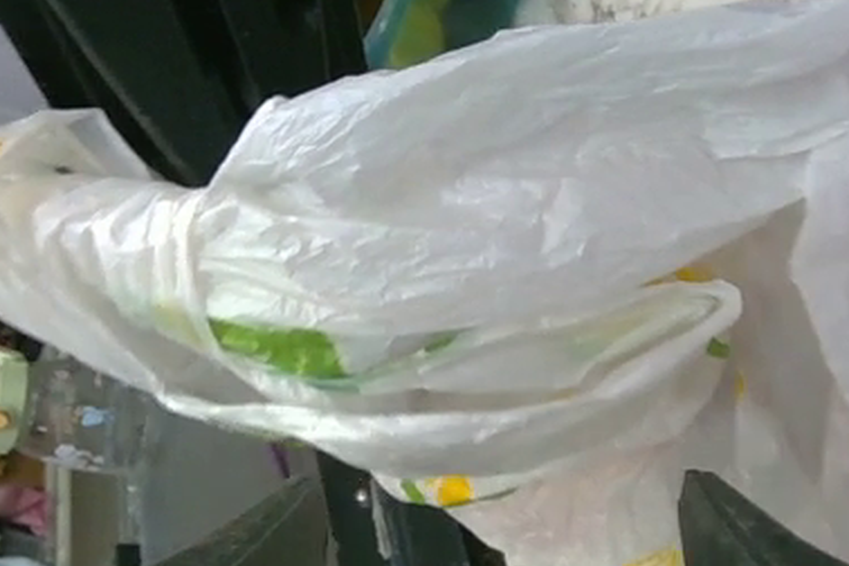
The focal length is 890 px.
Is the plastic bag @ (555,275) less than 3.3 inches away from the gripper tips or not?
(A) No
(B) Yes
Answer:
B
